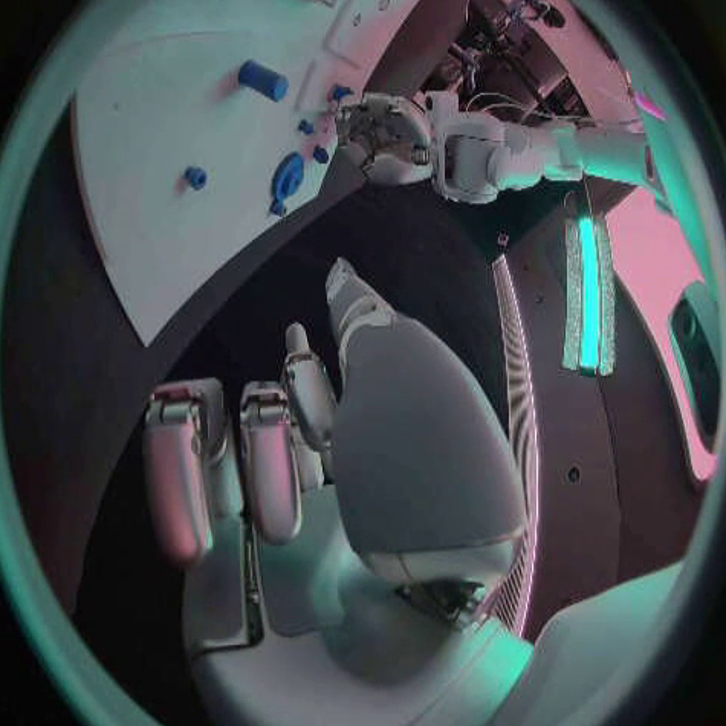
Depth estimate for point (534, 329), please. About 1.66 metres
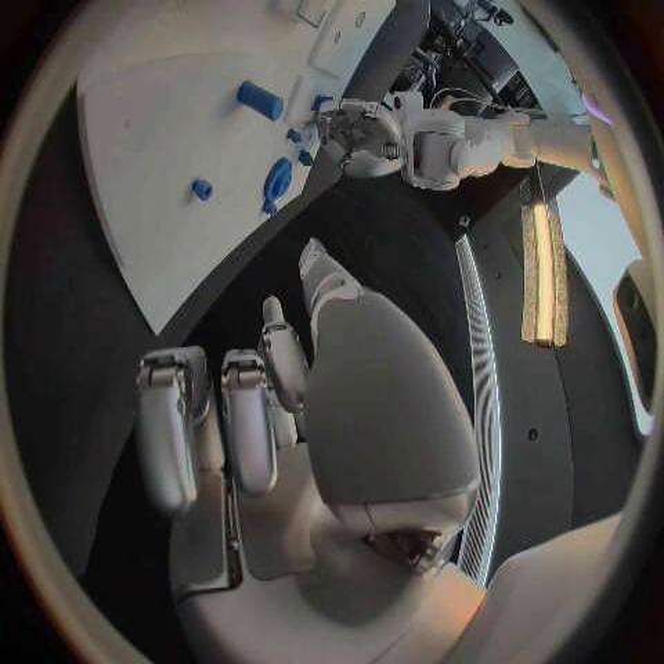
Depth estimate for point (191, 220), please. About 0.15 metres
